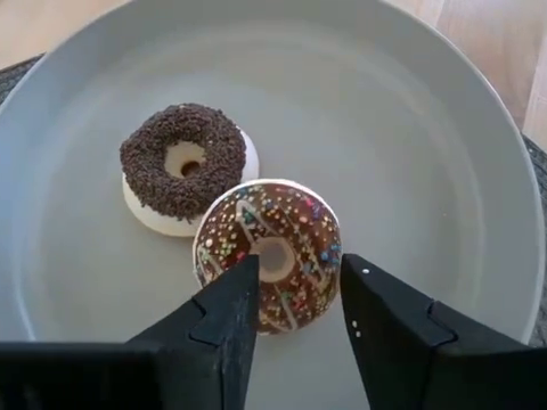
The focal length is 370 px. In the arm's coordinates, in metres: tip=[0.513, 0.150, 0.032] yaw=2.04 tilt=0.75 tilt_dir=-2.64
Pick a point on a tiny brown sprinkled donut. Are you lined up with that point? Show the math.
Tiny brown sprinkled donut: at (268, 256)
Going straight down, the gripper lands at: (302, 274)
Error right in the image: about -0.010 m
Error up in the image: about 0.005 m
Image right, in the arm's axes = (cos(yaw), sin(yaw)) = (cos(2.04), sin(2.04)) = (-0.452, 0.892)
Image up, in the arm's axes = (-sin(yaw), cos(yaw)) = (-0.892, -0.452)
Move = error right * image right + error up * image up = -0.010 * (-0.452, 0.892) + 0.005 * (-0.892, -0.452) = (0.000, -0.011) m
Target = tip + move = (0.513, 0.150) + (0.000, -0.011) = (0.513, 0.139) m
Length of the move = sqrt(0.000^2 + (-0.011)^2) = 0.011 m
Lined up (within 0.02 m)? 0.011 < 0.02, so yes
